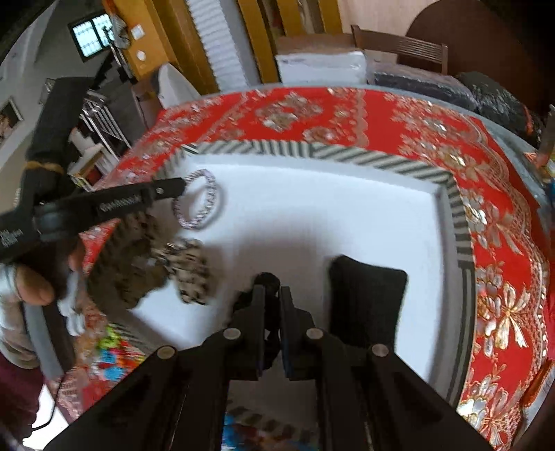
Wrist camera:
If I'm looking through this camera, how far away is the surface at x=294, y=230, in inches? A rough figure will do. around 7 in
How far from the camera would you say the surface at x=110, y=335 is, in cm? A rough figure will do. around 16 cm
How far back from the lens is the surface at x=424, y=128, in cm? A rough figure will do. around 24 cm
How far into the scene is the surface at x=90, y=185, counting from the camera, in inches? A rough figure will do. around 82 in
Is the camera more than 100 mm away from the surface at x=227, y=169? yep
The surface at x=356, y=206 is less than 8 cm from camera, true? nope
